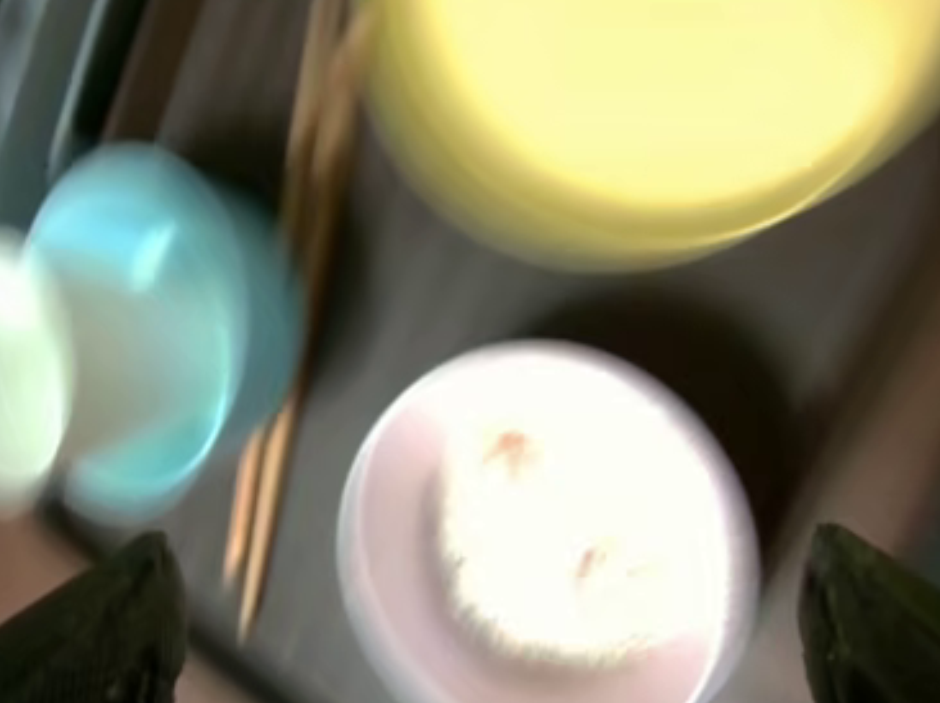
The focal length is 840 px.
1. Tell me the sideways offset of the blue bowl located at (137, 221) relative to the end effector. I need it in cm. Roughly is fine. Reply in plain English.
Laterally, the blue bowl lies away from the gripper tips by 12 cm left.
2. How far does the arm still need to advance before the fingertips are even with the blue bowl in cm? Roughly is fine. Reply in plain English.
Looking down the gripper's axis, the fingertips are behind the blue bowl by 21 cm.
3. Project the fingertip-to-yellow plate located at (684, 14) vector onto the approach axis: how long is it in cm? Roughly is fine. Reply in plain English.
In the gripper's forward direction, the gap from the tips to the yellow plate measures 21 cm.
